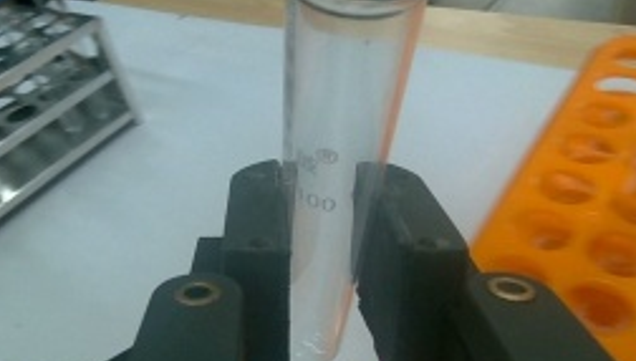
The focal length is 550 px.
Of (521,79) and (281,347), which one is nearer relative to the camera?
(281,347)

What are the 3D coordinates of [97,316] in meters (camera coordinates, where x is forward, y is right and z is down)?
(0.238, -0.100, 0.062)

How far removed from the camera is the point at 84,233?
0.282 m

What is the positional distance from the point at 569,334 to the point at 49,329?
231 millimetres

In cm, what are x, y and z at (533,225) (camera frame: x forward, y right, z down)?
(18.2, 7.0, 1.5)

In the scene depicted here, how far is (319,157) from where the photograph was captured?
0.262 ft

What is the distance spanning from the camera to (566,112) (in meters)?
0.224

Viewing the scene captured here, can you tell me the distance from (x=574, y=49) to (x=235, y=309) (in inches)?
14.96

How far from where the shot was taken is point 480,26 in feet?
1.409

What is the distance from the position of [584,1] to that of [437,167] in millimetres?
1888

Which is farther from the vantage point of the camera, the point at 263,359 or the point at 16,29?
the point at 16,29

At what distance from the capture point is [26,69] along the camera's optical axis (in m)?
0.287

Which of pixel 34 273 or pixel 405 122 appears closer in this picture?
pixel 34 273

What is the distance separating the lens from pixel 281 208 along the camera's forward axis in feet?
0.292

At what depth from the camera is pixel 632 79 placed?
9.29 inches

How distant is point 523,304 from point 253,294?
3.7 centimetres

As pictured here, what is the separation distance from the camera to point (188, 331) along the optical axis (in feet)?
0.209

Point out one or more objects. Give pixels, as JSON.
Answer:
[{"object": "clear uncapped tube", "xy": [341, 140]}]
